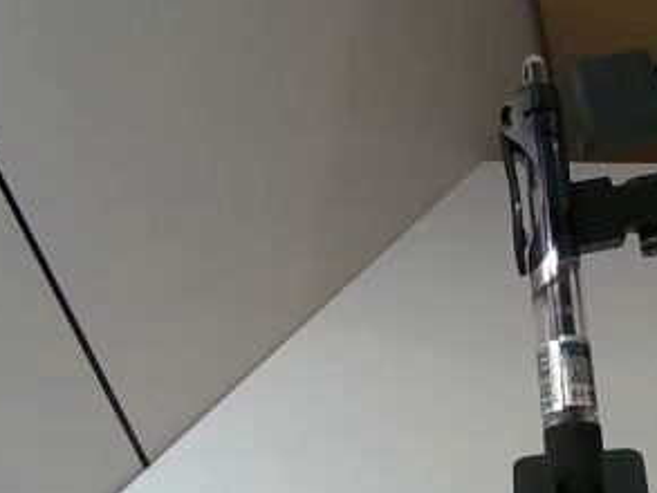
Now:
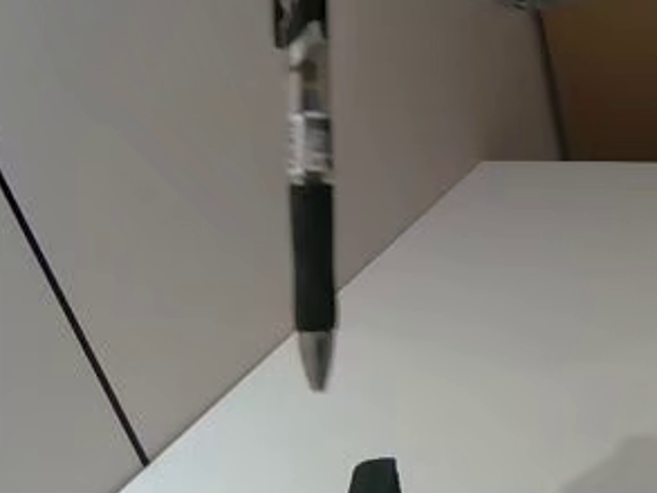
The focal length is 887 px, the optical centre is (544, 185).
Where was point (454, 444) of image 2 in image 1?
[454, 446]
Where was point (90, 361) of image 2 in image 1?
[90, 363]
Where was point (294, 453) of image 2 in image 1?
[294, 455]
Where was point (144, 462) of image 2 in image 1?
[145, 464]
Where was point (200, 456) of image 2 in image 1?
[200, 457]
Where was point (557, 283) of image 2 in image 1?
hidden
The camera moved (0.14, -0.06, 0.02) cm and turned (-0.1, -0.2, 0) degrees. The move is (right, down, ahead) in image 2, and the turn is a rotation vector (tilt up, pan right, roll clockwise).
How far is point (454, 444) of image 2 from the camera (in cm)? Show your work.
Match in image 1: (454, 446)
Lens distortion: small
Without the rotation = (454, 446) rotated by (0.1, 0.2, 0) degrees = (457, 444)
Disparity in x = 457 - 454 = 3 px, too small to triangulate
Depth: about 50.6 cm
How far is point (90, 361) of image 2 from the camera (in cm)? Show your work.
Match in image 1: (90, 363)
Lens distortion: small
Without the rotation = (90, 363) rotated by (0.1, 0.2, 0) degrees = (94, 361)
Disparity in x = 94 - 90 = 4 px, too small to triangulate
Depth: about 50.6 cm
